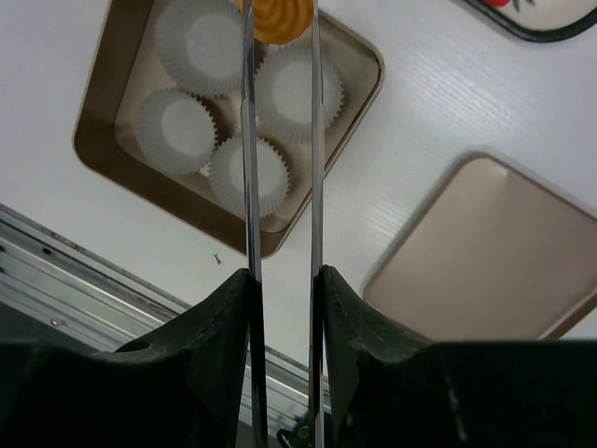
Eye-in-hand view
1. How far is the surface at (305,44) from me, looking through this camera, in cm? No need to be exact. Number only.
28
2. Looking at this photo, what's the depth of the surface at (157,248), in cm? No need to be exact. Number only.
39
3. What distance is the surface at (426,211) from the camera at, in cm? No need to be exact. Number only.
33
